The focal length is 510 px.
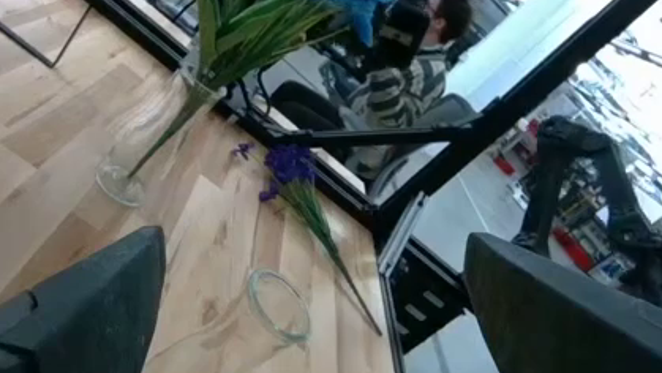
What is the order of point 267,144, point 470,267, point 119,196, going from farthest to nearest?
point 267,144
point 119,196
point 470,267

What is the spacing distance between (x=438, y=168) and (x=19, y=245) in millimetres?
652

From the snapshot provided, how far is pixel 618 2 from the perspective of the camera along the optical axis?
73.2 cm

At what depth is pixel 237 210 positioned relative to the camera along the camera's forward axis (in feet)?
2.103

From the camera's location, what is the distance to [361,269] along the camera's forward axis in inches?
31.01

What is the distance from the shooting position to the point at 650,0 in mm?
726

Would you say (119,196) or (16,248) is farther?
(119,196)

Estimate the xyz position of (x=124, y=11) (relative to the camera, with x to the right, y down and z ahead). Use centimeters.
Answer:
(-32.7, -27.5, 76.5)

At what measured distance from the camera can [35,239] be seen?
378mm

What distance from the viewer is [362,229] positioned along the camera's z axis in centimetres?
91.0

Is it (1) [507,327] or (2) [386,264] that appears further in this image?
(2) [386,264]

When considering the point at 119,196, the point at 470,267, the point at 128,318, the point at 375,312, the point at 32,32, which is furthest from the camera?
the point at 375,312

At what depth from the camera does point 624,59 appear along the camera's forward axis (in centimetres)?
410.4

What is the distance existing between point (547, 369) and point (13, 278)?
36.5 centimetres

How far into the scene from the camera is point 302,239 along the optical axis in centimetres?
71.6

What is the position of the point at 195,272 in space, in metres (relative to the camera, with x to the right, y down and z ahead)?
(-0.134, 0.085, 0.496)

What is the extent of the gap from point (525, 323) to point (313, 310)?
0.535 meters

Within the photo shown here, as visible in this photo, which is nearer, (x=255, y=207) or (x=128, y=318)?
(x=128, y=318)

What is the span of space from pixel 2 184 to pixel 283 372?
0.996 feet

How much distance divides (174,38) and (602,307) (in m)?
0.865

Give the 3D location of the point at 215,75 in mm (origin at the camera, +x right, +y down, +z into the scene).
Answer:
(-99, -95, 428)

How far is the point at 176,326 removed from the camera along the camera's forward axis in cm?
43.0

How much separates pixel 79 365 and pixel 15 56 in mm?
567
